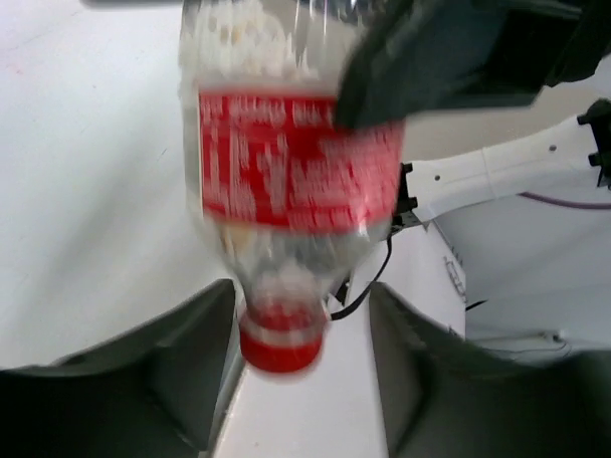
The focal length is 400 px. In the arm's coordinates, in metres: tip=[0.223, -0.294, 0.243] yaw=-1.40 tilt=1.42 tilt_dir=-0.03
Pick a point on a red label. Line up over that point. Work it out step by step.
Red label: pixel (316, 166)
Going straight down, the gripper lands at: (55, 352)
Gap right in the picture ≈ -0.034 m (measured in the arm's xy plane; from this camera angle, the point appears right of the landing spot)
Gap up in the picture ≈ 0.021 m
Picture right, in the arm's axes = (cos(yaw), sin(yaw)) = (cos(-1.40), sin(-1.40)) = (0.170, -0.985)
Picture up, in the arm's axes = (-sin(yaw), cos(yaw)) = (0.985, 0.170)
Move = gap right · picture right + gap up · picture up = -0.034 · (0.170, -0.985) + 0.021 · (0.985, 0.170) = (0.015, 0.037) m
Goal = tip + move = (0.223, -0.294) + (0.015, 0.037) = (0.238, -0.257) m
Length of the move = √(0.015² + 0.037²) = 0.040 m
Already lined up (within 0.02 m)? 0.040 ≥ 0.02, so no
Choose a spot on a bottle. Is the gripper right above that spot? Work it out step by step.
Bottle: pixel (293, 193)
Going straight down, the gripper lands at: (55, 352)
Gap right in the picture ≈ -0.034 m (measured in the arm's xy plane; from this camera angle, the point appears right of the landing spot)
Gap up in the picture ≈ 0.015 m
Picture right, in the arm's axes = (cos(yaw), sin(yaw)) = (cos(-1.40), sin(-1.40)) = (0.170, -0.985)
Picture up, in the arm's axes = (-sin(yaw), cos(yaw)) = (0.985, 0.170)
Move = gap right · picture right + gap up · picture up = -0.034 · (0.170, -0.985) + 0.015 · (0.985, 0.170) = (0.009, 0.036) m
Goal = tip + move = (0.223, -0.294) + (0.009, 0.036) = (0.232, -0.258) m
Length of the move = √(0.009² + 0.036²) = 0.037 m
Lined up (within 0.02 m)? 0.037 ≥ 0.02, so no
